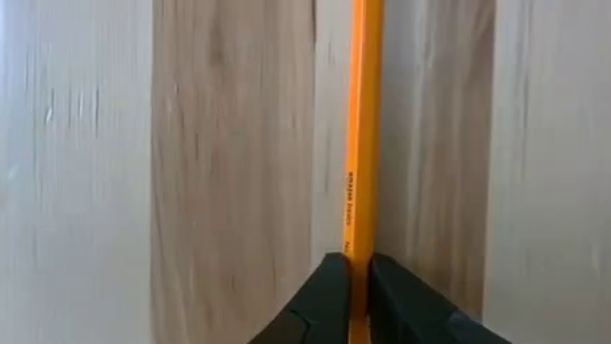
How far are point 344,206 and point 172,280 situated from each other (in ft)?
0.148

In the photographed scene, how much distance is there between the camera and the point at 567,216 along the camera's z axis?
9.0cm

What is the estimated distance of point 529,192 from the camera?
0.299 feet

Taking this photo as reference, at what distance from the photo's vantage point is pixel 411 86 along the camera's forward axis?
3.71 inches

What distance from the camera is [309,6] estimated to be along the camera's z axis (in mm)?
95

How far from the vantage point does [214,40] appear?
0.100 meters

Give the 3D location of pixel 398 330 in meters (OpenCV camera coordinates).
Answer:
(0.016, 0.026, 0.069)

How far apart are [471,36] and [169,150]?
72mm

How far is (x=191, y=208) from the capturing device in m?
0.102

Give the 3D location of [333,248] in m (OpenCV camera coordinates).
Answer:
(0.006, 0.017, 0.094)

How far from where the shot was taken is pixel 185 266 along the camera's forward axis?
0.334 ft

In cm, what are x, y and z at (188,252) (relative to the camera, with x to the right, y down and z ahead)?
(-2.8, 1.9, 10.2)

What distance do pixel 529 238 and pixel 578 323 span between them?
22 millimetres

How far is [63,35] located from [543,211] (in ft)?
0.383

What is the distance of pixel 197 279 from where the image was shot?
0.101m

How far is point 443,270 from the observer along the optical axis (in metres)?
0.094

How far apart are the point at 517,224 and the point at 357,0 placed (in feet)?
0.194
